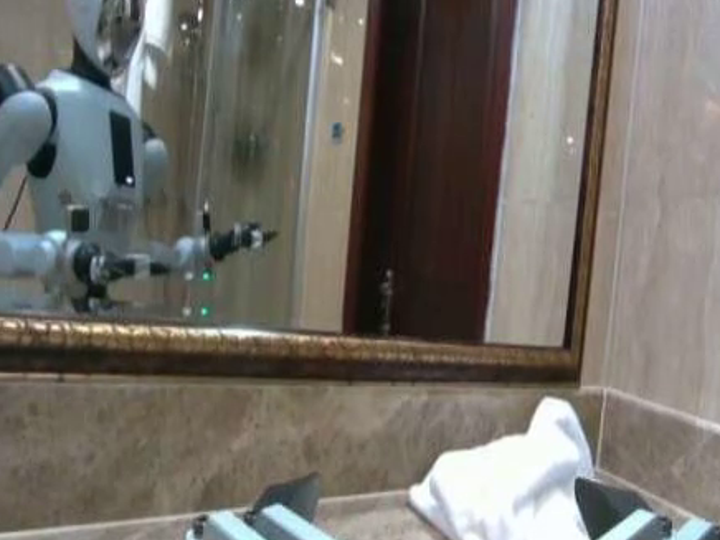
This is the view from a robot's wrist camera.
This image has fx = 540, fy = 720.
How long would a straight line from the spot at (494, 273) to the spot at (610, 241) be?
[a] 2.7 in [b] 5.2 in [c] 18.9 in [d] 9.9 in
[d] 9.9 in
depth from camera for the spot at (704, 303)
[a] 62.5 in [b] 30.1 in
[b] 30.1 in
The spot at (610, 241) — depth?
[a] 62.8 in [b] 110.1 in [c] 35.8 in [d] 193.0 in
[c] 35.8 in
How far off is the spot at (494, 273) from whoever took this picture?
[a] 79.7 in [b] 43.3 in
[b] 43.3 in
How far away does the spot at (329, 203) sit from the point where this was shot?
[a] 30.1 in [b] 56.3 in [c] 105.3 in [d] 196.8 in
[b] 56.3 in
